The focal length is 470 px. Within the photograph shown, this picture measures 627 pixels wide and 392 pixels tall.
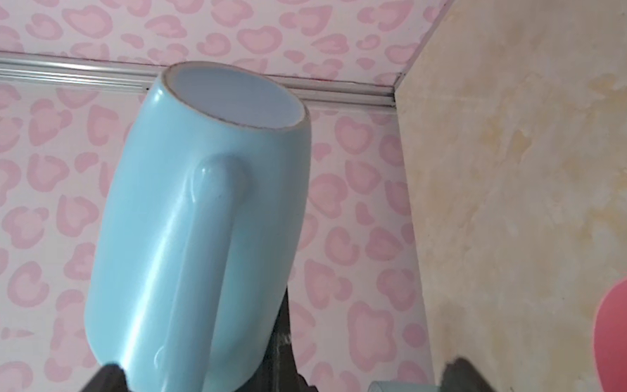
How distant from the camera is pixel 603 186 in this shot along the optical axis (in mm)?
393

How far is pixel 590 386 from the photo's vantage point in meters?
0.415

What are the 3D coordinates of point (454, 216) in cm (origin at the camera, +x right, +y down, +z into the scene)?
(17.3, 1.9, 61.3)

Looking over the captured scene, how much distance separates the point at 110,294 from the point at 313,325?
0.590m

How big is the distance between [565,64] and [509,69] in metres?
0.080

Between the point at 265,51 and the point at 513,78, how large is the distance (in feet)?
1.314

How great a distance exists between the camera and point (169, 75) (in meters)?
0.160

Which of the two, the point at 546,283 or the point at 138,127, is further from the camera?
the point at 546,283

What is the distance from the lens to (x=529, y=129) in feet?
1.557

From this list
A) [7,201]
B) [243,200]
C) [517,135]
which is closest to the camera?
[243,200]

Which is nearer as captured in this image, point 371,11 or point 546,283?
point 546,283

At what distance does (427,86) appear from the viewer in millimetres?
688

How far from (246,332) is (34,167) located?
0.682m

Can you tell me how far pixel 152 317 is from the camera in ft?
0.552

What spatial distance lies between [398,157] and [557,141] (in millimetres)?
425

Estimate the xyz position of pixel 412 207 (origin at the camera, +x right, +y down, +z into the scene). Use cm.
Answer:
(14.6, 1.1, 73.3)

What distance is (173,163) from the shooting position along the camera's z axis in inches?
5.99

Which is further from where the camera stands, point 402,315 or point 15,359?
point 402,315

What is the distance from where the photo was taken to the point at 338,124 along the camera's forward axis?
850 mm

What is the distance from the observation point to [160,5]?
647mm

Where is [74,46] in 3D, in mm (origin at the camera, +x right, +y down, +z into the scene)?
(-392, -227, 720)

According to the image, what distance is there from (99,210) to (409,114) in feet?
1.654

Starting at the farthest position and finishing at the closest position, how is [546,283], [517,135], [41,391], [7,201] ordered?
[7,201] → [41,391] → [517,135] → [546,283]
